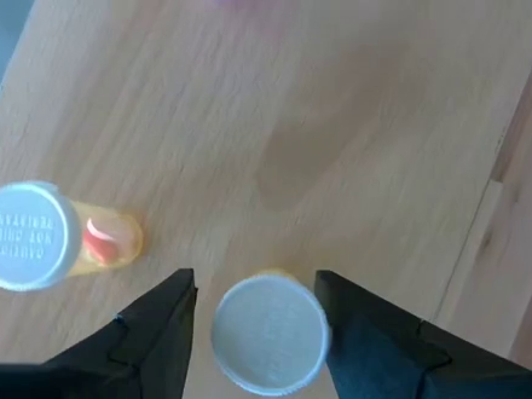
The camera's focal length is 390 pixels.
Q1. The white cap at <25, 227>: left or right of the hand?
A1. Hmm, left.

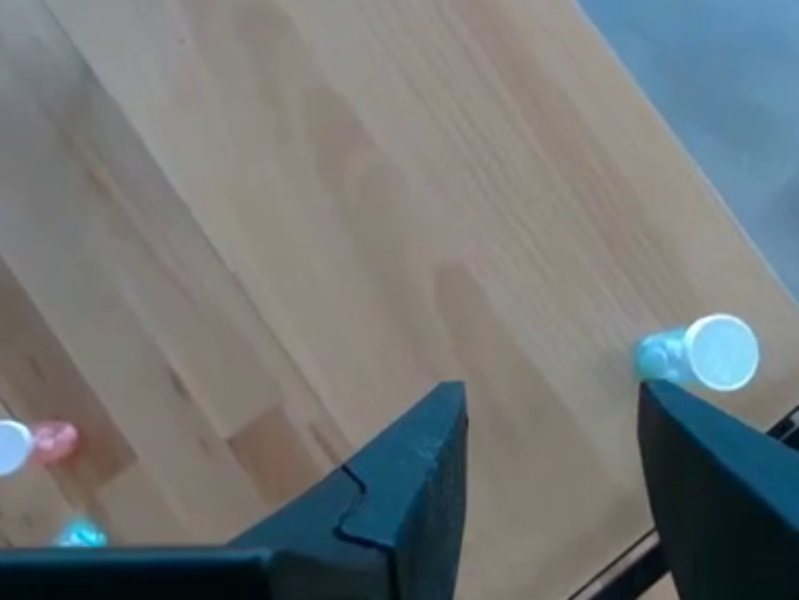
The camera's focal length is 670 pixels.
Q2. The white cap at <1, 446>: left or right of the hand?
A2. Hmm, left.

